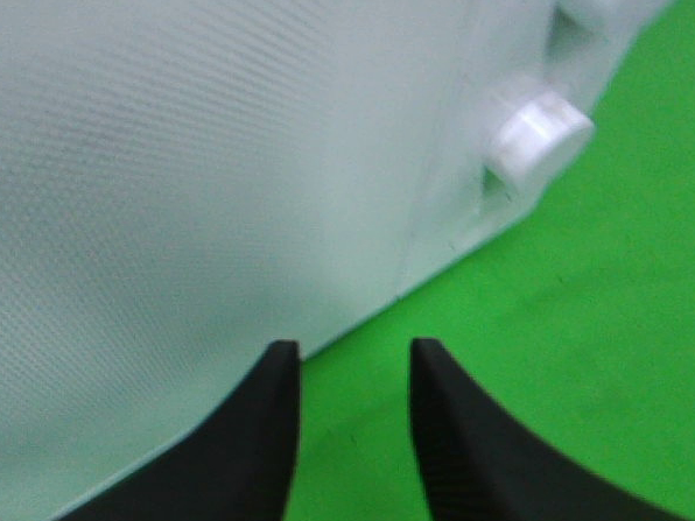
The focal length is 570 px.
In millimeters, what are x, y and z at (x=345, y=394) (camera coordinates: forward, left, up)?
(257, 1, -59)

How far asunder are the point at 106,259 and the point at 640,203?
0.903 ft

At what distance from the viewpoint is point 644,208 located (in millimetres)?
301

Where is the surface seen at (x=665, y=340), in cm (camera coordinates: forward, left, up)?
(26.8, -14.6, -3.7)

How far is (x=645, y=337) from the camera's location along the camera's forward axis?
26.8 cm

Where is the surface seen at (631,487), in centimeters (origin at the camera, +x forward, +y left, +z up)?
(24.0, -11.6, -9.2)

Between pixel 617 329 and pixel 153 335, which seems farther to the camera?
pixel 617 329

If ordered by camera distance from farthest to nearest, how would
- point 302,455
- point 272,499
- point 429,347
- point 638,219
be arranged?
1. point 638,219
2. point 302,455
3. point 429,347
4. point 272,499

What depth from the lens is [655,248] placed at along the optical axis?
29.0 centimetres

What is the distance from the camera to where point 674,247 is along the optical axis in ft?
0.95

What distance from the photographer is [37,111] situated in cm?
9.2

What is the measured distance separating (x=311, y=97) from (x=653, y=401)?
0.22m

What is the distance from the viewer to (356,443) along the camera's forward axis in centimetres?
24.9

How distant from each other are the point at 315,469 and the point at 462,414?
171 millimetres

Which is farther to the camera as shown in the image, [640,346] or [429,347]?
[640,346]

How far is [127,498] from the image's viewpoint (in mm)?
71

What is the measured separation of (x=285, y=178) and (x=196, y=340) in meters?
0.06

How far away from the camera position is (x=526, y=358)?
0.26 m

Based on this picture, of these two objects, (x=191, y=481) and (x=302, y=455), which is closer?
(x=191, y=481)

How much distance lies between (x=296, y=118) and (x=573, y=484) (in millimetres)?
89

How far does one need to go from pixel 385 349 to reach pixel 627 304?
118mm

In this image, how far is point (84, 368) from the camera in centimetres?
14.4

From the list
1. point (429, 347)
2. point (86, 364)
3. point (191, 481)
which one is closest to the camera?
point (191, 481)
